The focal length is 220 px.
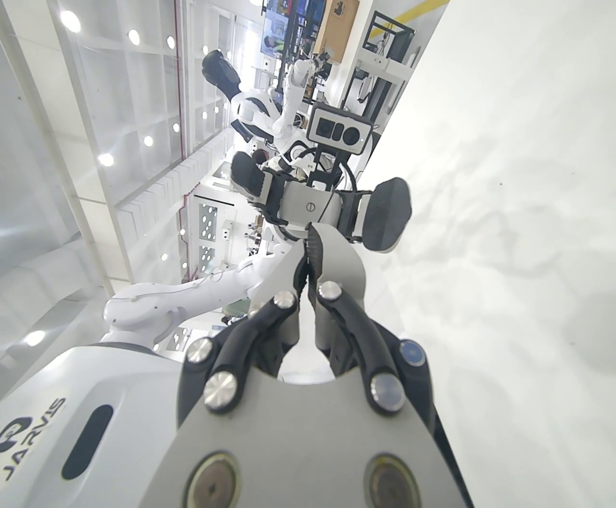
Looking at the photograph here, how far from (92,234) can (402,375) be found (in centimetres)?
446.0

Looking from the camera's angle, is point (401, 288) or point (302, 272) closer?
point (302, 272)

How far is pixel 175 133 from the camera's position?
437.5 cm

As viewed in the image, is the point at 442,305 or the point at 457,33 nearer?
the point at 442,305

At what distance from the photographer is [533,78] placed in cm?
19.6

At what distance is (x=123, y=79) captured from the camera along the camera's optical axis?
10.482 ft

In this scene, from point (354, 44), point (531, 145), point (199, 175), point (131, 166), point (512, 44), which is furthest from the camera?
point (199, 175)

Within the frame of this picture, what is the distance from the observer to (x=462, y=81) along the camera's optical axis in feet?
0.93

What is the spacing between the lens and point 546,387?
0.15m

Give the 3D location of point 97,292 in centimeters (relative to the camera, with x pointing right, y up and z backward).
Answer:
(-369.1, -88.1, -350.0)

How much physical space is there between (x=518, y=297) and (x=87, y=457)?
50.9cm

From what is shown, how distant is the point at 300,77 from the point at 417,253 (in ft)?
4.16

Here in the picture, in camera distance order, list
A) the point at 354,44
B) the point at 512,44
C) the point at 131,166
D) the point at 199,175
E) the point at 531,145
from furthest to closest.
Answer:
1. the point at 199,175
2. the point at 131,166
3. the point at 354,44
4. the point at 512,44
5. the point at 531,145

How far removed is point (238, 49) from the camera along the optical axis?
433.5cm

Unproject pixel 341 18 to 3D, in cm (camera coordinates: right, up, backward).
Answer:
(12.2, 144.0, -140.0)

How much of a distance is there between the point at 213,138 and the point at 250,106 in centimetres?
479.3

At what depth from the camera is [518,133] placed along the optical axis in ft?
0.66

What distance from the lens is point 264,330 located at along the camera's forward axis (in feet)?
0.25

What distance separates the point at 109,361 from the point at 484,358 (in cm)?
51.0

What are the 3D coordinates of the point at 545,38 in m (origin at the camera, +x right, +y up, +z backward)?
(0.201, 0.181, -0.192)

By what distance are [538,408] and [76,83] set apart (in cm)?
424.4

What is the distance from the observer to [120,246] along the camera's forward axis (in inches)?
124.17

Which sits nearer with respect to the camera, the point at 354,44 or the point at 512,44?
the point at 512,44
